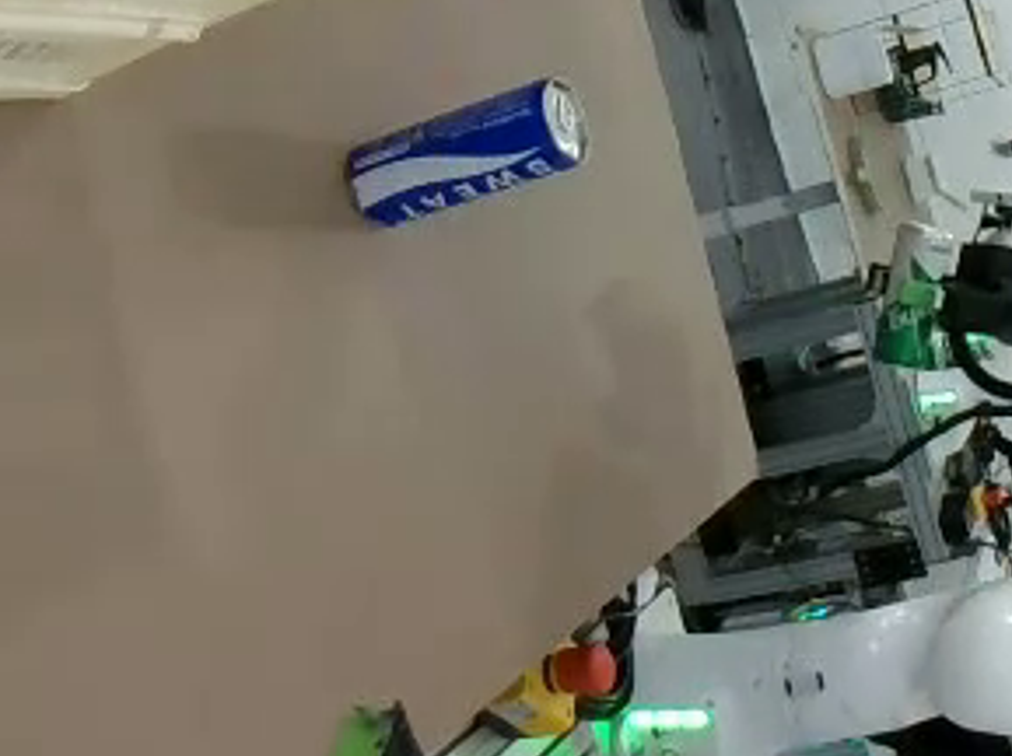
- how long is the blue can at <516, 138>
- 0.136 m.
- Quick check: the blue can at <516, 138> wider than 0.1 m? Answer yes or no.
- No.
